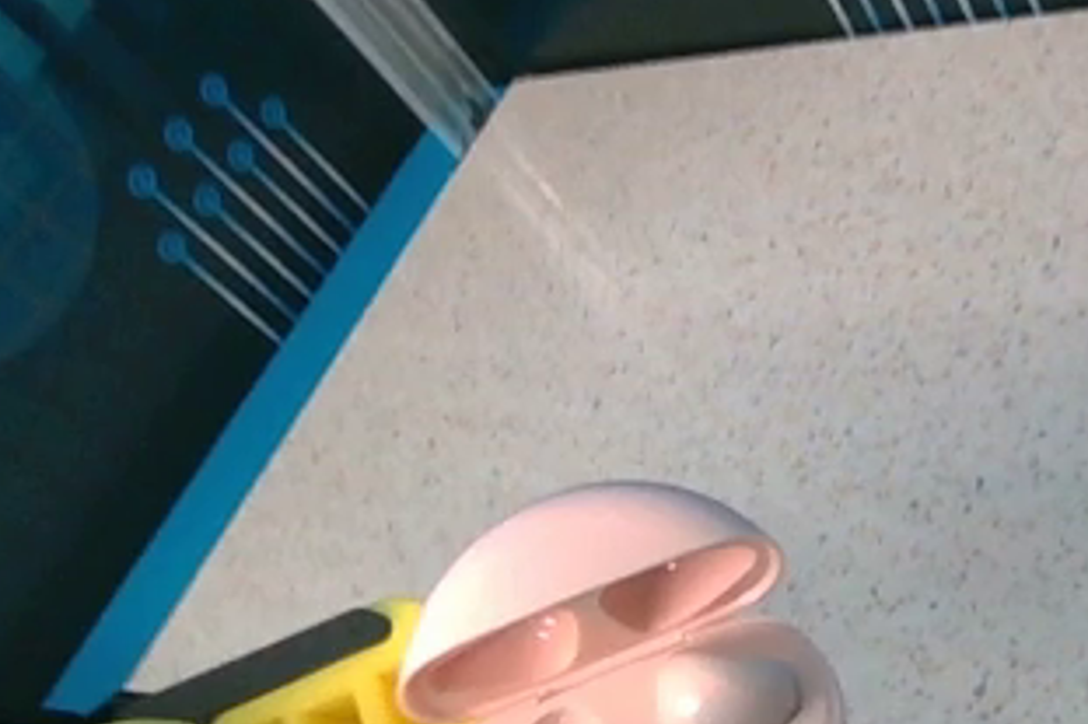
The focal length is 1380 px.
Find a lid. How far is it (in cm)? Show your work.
Location: (596, 575)
Endpoints: (407, 655), (740, 517)
Size in pixels = √((740 - 407)² + (655 - 517)²) = 360 px
Actual size ≈ 4.1 cm
Distance from the camera = focal length × actual size / size in pixels = 1380 × 4.1 / 360 = 15.7 cm
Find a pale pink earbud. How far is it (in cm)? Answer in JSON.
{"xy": [722, 704], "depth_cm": 15.5}
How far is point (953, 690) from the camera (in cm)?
47.0
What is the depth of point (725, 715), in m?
0.155
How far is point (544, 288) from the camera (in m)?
0.749
